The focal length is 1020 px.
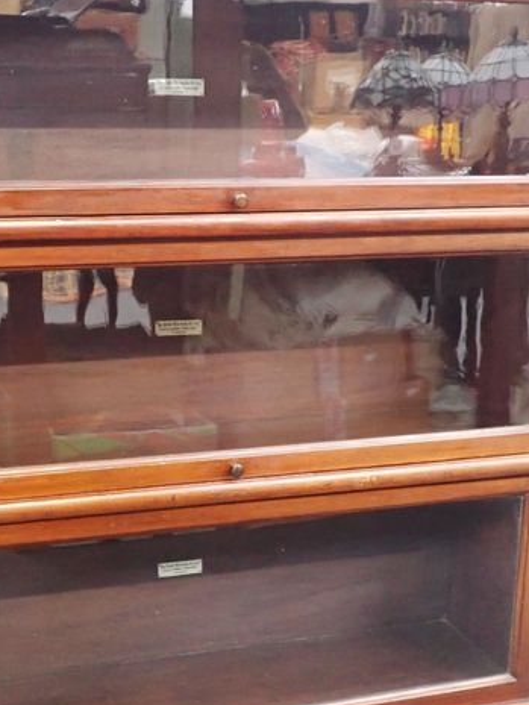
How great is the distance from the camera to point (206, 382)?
1.61 m

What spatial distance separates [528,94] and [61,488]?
0.87 metres

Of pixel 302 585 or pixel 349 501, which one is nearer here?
pixel 349 501

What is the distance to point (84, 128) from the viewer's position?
56.5 inches

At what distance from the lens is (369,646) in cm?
181

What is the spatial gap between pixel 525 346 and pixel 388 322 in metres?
0.22

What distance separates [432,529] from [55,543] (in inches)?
28.5

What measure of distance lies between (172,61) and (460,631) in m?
1.09

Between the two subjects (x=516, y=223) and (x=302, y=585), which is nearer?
(x=516, y=223)

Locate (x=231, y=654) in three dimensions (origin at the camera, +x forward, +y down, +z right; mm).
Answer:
(1784, 535, -58)

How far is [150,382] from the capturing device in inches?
62.4

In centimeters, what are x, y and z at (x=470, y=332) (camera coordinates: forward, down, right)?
(167, -3, 33)

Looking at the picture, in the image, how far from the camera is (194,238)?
1381mm

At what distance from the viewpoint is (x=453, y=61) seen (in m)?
1.53

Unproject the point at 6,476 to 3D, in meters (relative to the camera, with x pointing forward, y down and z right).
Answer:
(1.36, 0.17, -0.35)

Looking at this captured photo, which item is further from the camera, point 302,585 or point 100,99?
point 302,585

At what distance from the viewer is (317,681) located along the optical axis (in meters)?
1.69

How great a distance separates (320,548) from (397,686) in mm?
285

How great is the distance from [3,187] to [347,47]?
1.73ft

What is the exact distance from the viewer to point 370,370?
1.70 m

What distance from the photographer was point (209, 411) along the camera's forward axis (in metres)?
1.59
